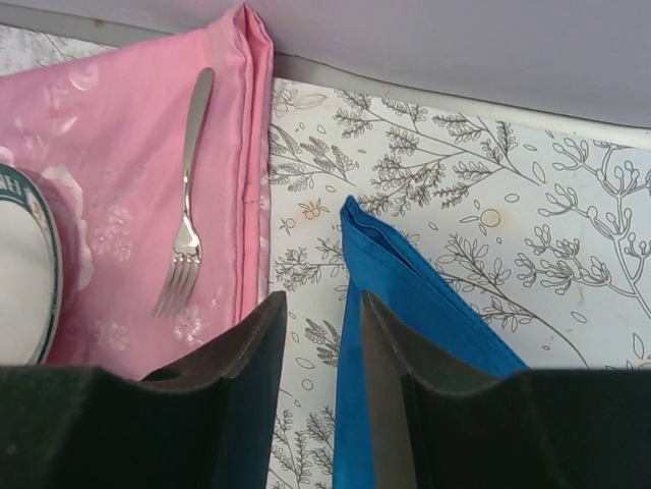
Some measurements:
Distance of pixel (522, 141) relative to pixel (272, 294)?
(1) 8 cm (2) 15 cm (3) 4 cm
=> (2)
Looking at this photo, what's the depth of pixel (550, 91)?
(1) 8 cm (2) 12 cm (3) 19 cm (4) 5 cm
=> (3)
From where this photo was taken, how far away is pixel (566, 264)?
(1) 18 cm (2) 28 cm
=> (1)
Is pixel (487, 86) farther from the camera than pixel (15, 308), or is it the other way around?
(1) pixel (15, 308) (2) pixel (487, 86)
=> (1)
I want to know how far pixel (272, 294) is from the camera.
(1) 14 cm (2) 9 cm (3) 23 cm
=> (1)
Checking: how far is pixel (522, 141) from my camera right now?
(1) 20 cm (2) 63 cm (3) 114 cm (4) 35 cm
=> (1)
